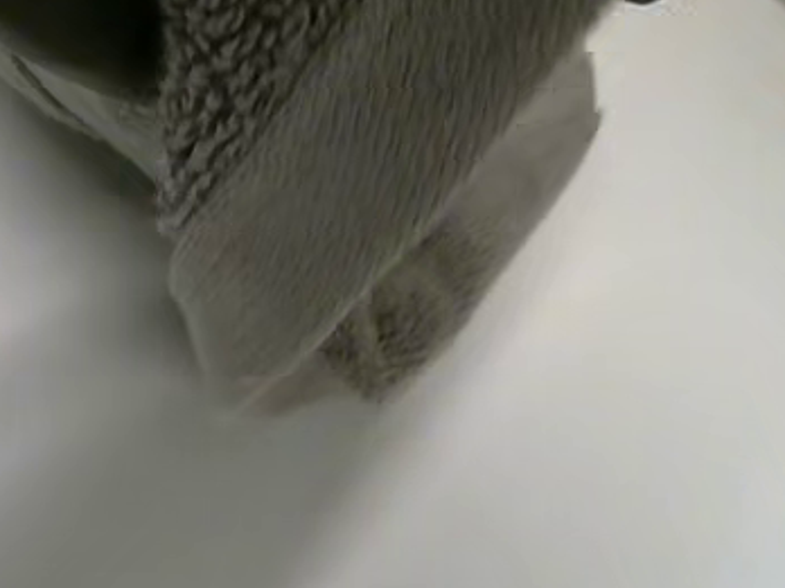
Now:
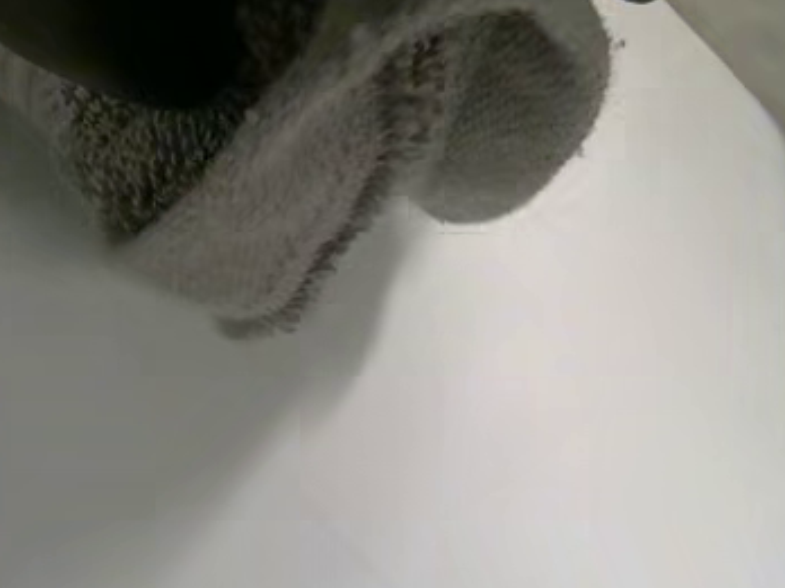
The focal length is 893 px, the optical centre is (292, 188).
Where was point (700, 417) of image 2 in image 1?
out of view
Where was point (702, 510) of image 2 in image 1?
out of view
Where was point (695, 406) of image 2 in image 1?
out of view
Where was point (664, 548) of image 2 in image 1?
out of view
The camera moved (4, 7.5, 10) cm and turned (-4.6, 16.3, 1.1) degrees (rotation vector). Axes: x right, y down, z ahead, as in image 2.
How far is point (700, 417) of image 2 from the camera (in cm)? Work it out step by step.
Same point in image 1: out of view, so can't triangulate
Depth by eye ≈ 27.0 cm
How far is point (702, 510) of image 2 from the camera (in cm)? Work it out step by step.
Same point in image 1: out of view, so can't triangulate
Depth by eye ≈ 24.8 cm
